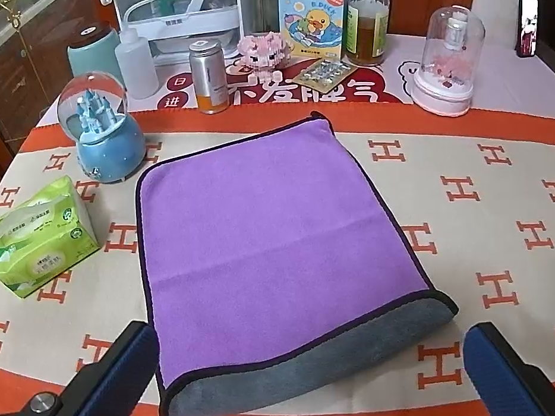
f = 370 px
Input: Which way would a fan aimed from the blue snow globe at the grey underside push the air, right or left as seen by the camera?
Output: Right
Input: If the blue snow globe and the purple towel @ [291, 281] were each packed in a box cut exactly to size, which box would the purple towel @ [291, 281] go into, the bigger box or the smaller box?
Output: The bigger box
Input: Panning a tight window horizontally from the blue snow globe toward the grey underside: is that a pan to the left or right?
Output: Right
Input: If this photo were rotated 180 degrees, which would then sit nearer the bottom edge, the blue snow globe or the grey underside?
Output: The blue snow globe
Input: Is it a mistake to try to cover the blue snow globe with a cloth cut exactly to the outline of the purple towel @ [291, 281]?
Output: No
